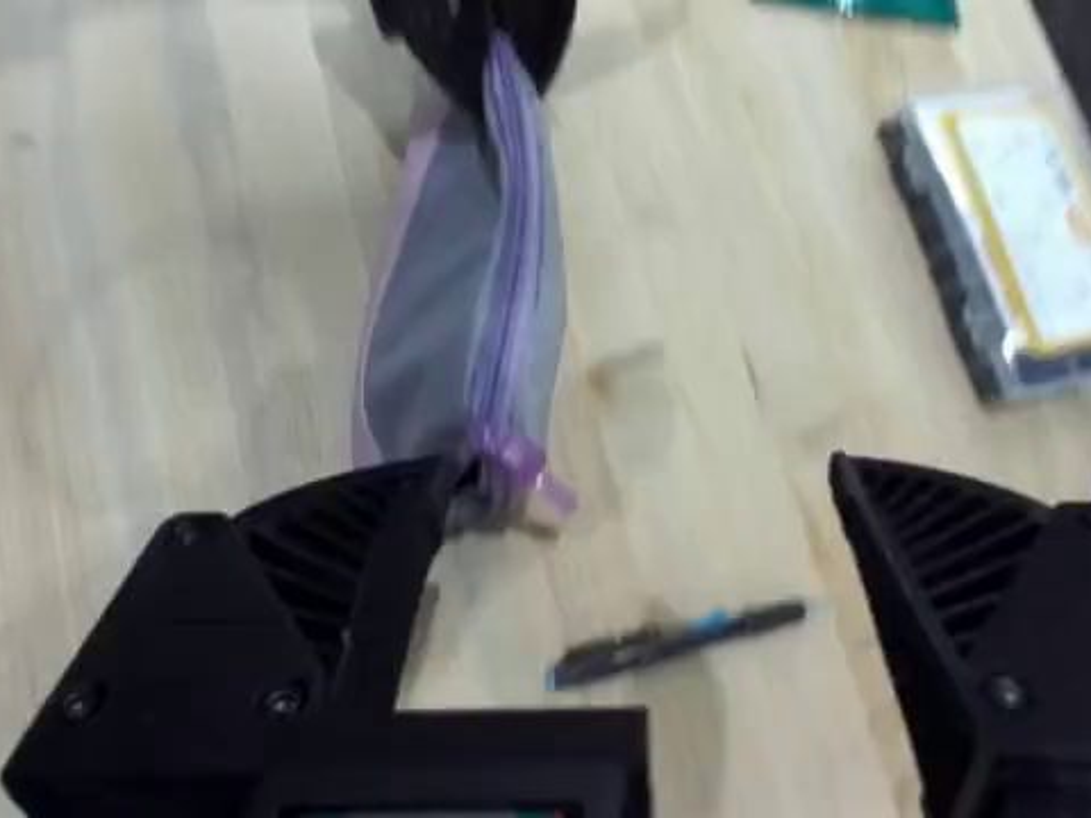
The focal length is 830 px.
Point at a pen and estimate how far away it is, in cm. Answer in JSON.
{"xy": [673, 644], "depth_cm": 38.6}
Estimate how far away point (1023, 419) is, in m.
0.493
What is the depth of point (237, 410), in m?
0.365
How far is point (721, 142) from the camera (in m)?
0.486
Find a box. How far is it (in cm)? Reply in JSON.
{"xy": [1012, 228], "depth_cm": 48.5}
